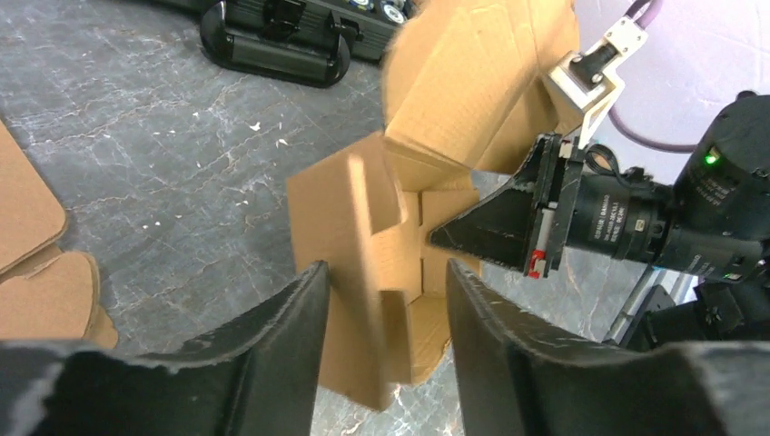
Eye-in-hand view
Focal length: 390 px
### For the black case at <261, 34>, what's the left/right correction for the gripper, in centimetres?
Left by 12.1 centimetres

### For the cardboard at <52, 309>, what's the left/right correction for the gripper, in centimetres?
Left by 15.7 centimetres

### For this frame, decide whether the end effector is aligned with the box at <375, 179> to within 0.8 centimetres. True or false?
False

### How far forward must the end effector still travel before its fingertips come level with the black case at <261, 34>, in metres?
0.295 metres

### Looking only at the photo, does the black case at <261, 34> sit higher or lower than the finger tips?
Higher

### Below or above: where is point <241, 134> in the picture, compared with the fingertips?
Above

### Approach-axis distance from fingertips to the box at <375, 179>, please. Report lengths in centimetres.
3.0 centimetres

